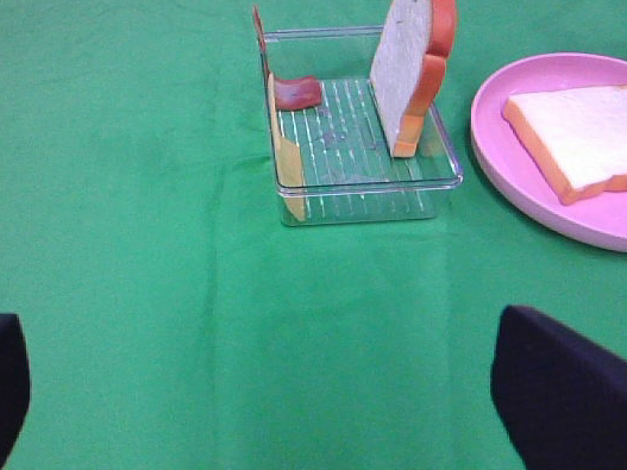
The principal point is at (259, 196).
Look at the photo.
<question>camera frame (x forward, y left, z up): where is the bread slice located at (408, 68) relative to the fingertip point, in m?</question>
<answer>(0.324, -0.113, 0.128)</answer>
